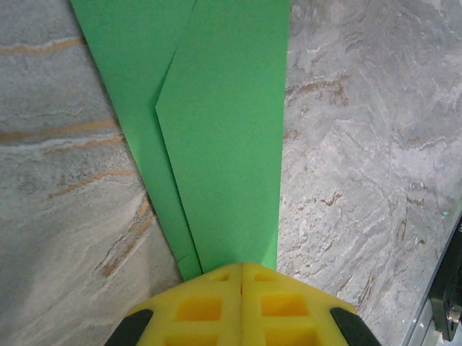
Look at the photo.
(1) how far left-right is the green paper located at (220, 104) relative to the hand
(in cm)
Solution: Left 0.5 centimeters.
(2) 2.7 centimeters forward along the gripper axis — would that still leave it short of the green paper located at (220, 104)? Answer yes or no.
Solution: No.
(3) by how far is the green paper located at (220, 104) above or below the gripper axis in the wrist cam image
(in cm)
Solution: Up 5.4 centimeters.
